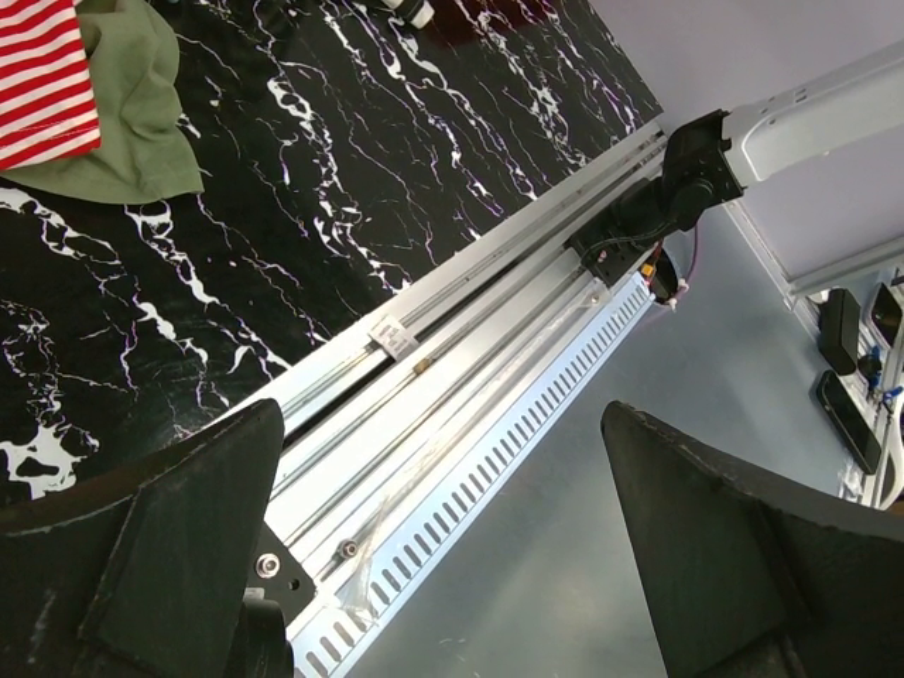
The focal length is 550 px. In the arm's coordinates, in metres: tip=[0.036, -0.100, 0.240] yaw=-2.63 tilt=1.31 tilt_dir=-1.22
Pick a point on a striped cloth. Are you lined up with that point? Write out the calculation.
Striped cloth: at (48, 113)
Spot straight below the gripper: (244, 502)
Error right in the picture ≈ -0.146 m
Error up in the picture ≈ 0.190 m
Picture right, in the arm's axes = (cos(yaw), sin(yaw)) = (cos(-2.63), sin(-2.63)) = (-0.872, -0.490)
Picture up, in the arm's axes = (-sin(yaw), cos(yaw)) = (0.490, -0.872)
Move = error right * picture right + error up * picture up = -0.146 * (-0.872, -0.490) + 0.190 * (0.490, -0.872) = (0.220, -0.094) m
Target = tip + move = (0.036, -0.100) + (0.220, -0.094) = (0.256, -0.194) m
Length of the move = sqrt(0.220^2 + (-0.094)^2) = 0.239 m
Lined up (within 0.02 m)? 0.239 >= 0.02, so no
